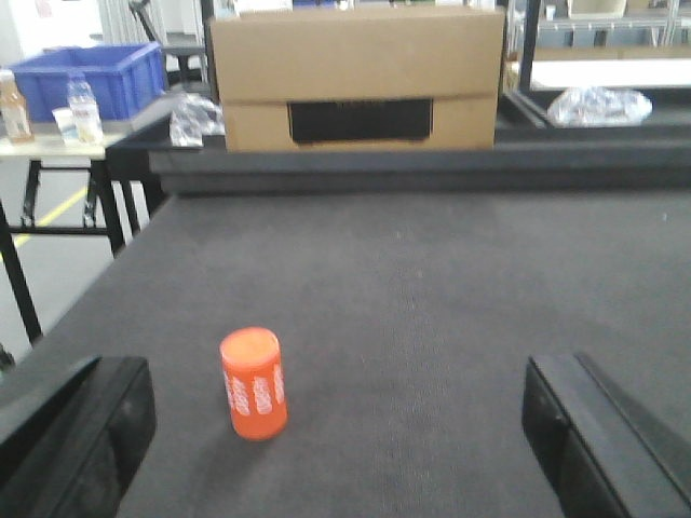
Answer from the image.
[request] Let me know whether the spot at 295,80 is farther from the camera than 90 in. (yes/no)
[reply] no
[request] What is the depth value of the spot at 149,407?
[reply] 10.9 cm
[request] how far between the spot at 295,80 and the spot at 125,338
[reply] 49.9 cm
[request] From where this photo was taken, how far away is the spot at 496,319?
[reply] 59.2 cm
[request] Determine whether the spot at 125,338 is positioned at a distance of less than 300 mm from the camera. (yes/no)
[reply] no
